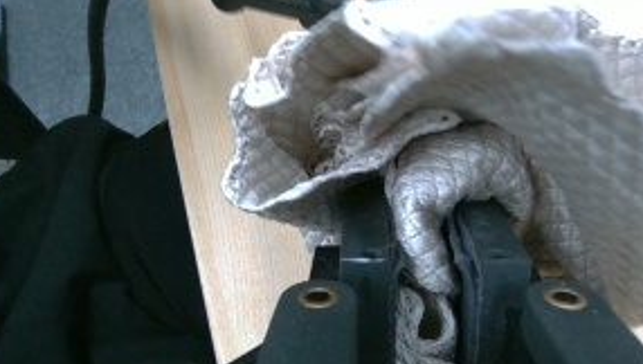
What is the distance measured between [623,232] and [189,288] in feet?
0.80

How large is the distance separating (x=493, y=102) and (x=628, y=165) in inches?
0.89

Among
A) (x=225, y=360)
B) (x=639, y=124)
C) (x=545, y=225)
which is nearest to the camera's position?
(x=639, y=124)

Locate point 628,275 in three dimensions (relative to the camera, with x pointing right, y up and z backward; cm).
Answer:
(5.4, -1.6, -8.0)

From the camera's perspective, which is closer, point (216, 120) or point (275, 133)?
point (275, 133)

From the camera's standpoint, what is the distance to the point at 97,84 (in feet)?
1.30

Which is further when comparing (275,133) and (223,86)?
(223,86)

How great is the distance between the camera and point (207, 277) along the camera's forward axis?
0.714 ft

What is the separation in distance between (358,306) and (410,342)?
0.57 inches

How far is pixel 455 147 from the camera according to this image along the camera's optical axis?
82mm

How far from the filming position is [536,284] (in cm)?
6.8

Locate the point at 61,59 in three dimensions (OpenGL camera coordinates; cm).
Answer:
(-61.8, 29.5, -124.4)

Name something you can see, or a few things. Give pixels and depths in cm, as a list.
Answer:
- cloth (572,144): 7.4 cm

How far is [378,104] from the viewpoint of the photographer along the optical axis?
81 mm

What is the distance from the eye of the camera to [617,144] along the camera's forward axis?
69mm

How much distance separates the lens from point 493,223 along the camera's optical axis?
0.08 m

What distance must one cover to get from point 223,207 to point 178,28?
0.410ft

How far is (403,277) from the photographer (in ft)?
0.27
